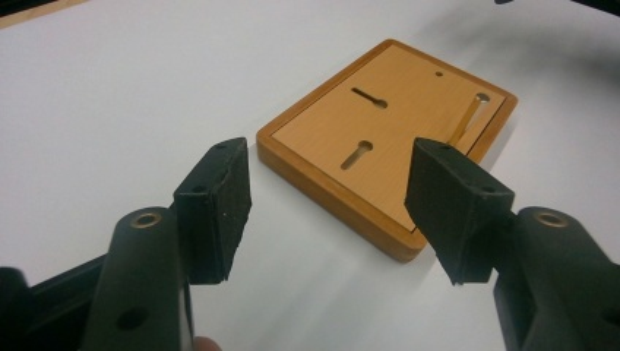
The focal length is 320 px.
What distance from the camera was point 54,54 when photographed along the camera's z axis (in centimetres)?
27.7

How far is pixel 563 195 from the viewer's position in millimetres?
221

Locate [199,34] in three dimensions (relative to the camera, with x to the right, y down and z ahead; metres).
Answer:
(-0.110, -0.140, 0.313)

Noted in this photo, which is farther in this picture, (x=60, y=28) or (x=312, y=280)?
(x=60, y=28)

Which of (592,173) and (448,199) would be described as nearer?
(448,199)

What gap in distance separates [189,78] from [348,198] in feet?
0.60

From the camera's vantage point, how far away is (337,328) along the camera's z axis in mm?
157

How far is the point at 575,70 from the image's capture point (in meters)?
0.32

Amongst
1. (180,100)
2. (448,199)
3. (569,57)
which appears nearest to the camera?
(448,199)

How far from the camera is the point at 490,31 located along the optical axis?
362 millimetres

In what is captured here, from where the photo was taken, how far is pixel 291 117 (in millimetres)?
218

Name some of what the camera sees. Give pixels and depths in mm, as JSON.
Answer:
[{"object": "board", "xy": [388, 139], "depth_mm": 211}]

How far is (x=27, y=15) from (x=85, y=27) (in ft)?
0.21

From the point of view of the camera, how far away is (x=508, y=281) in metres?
0.07

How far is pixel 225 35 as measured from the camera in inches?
12.42

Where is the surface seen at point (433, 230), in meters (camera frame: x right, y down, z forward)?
(0.036, 0.016, 0.093)

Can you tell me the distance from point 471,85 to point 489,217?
8.49 inches

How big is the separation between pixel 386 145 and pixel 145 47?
24.2cm
